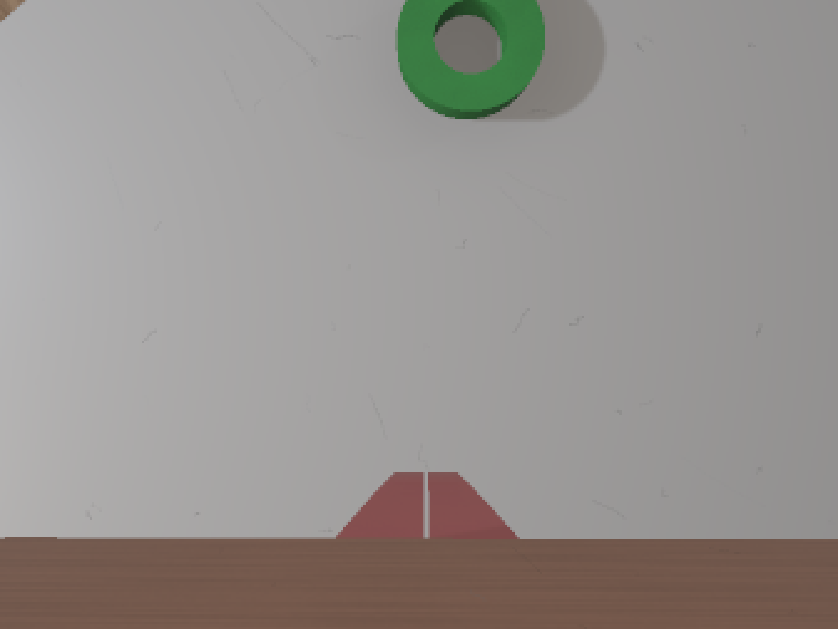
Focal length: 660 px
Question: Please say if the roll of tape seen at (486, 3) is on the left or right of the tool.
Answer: right

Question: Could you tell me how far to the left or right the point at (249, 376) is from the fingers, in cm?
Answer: left 8.1cm

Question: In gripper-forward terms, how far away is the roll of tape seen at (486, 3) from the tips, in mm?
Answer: approximately 126mm

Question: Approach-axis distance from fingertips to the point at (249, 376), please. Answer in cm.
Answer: approximately 14.1cm

